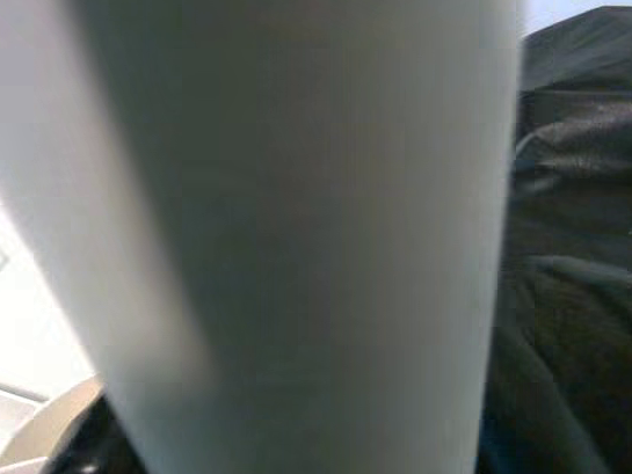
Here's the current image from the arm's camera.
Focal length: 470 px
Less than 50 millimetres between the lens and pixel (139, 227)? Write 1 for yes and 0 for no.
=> 0
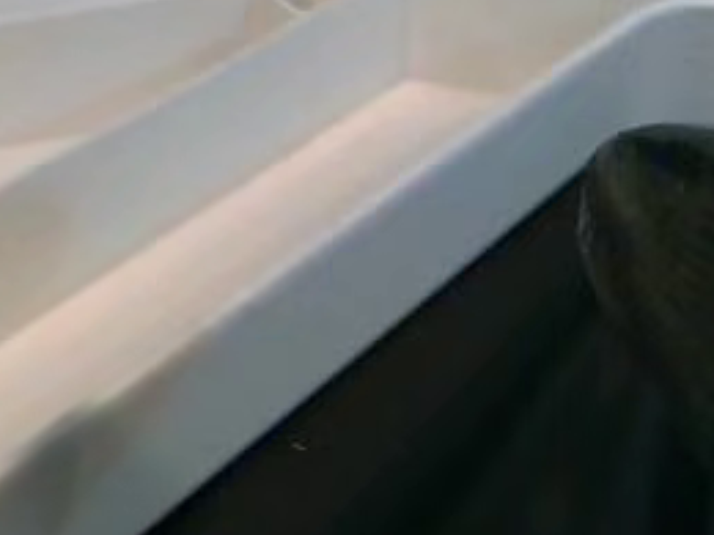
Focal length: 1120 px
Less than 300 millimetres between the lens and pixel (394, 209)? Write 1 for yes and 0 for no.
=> 1
